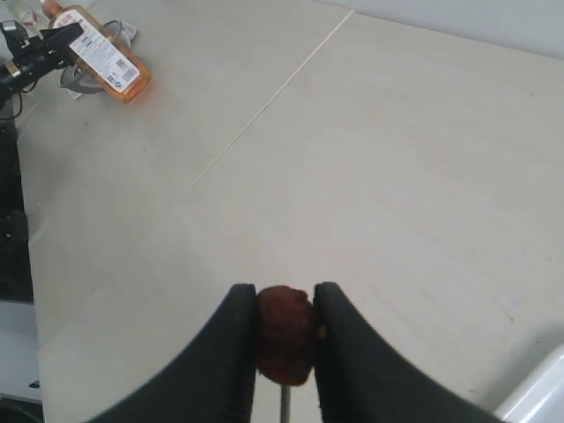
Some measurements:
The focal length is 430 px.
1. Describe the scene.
Dark gripper fingers at the bottom hold a reddish-brown, rounded object over a broad, pale surface. In the top left, an orange bottle with a white barcode label lies beside a metallic item, next to another dark mechanical device. Part of a white object shows at the lower right.
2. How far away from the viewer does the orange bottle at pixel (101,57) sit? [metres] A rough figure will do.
That's 0.90 m.
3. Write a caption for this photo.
A gripper holds a dark reddish-brown object above a pale tabletop.
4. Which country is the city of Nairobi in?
Nairobi is in Kenya.
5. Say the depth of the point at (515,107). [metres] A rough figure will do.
Roughly 0.42 m from the viewpoint.
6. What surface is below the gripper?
A pale, plain tabletop
